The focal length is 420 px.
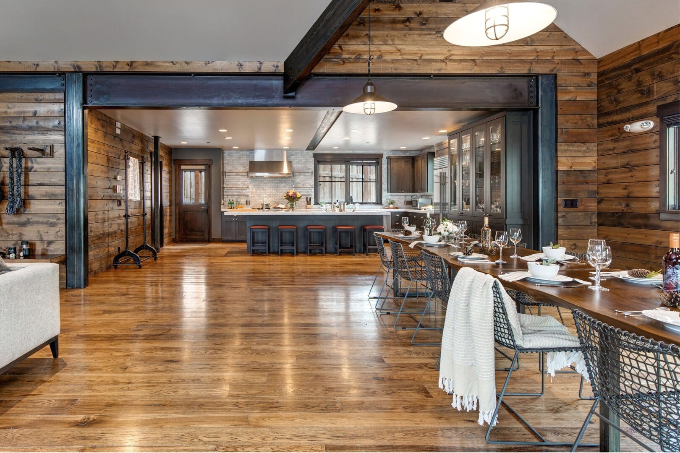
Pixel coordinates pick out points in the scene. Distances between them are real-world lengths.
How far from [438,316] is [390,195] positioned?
8.18 meters

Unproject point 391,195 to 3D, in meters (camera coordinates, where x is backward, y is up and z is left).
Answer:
(-12.17, 0.90, -1.50)

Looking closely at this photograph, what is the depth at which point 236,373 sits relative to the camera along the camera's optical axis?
2.76m

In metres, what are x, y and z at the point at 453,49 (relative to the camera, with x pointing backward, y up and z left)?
(-5.37, 2.28, -1.46)

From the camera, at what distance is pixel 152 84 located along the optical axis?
5.40 metres

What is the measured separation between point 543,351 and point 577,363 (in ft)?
0.60

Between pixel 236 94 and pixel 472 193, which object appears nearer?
pixel 236 94

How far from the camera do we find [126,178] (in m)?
7.40

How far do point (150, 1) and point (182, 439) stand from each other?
433 centimetres

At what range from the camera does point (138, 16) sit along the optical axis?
455 centimetres

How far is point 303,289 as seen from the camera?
5426 millimetres

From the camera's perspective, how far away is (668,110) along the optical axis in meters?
4.23

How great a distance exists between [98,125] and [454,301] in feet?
21.1

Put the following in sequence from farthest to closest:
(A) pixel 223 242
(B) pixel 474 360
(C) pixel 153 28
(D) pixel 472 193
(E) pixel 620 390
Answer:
(A) pixel 223 242 > (D) pixel 472 193 > (C) pixel 153 28 > (B) pixel 474 360 > (E) pixel 620 390

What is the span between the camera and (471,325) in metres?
2.04

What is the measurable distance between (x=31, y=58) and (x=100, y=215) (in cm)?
236

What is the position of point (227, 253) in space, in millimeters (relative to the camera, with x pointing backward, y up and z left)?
(-9258, -592, 2502)

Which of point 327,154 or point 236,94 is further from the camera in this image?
point 327,154

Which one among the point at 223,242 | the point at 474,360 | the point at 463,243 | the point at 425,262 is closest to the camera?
the point at 474,360

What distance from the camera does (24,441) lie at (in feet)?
6.40

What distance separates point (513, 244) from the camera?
14.8ft

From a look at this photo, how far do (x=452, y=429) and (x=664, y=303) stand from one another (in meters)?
1.09

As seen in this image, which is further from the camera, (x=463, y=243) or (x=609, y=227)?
(x=609, y=227)
